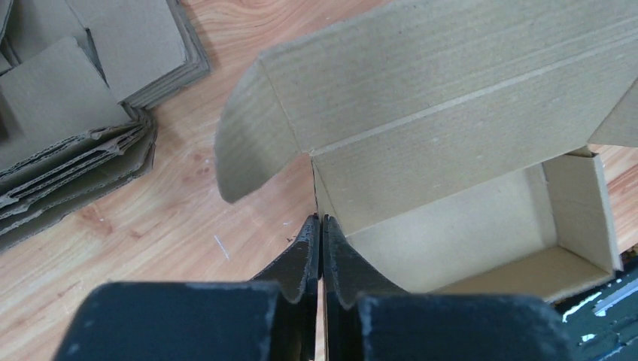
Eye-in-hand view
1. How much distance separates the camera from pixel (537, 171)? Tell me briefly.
About 261 millimetres.
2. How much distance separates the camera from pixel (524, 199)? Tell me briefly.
About 267 millimetres.
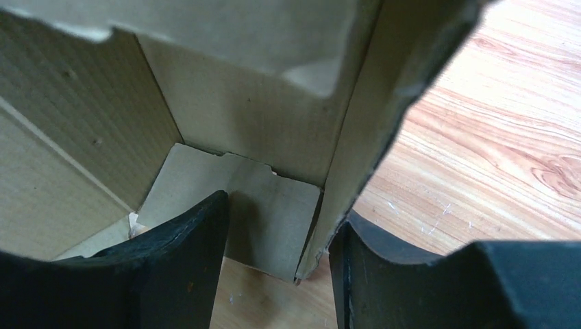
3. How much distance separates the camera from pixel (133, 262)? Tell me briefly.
About 63 millimetres.
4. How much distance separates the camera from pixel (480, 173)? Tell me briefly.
About 170 millimetres.
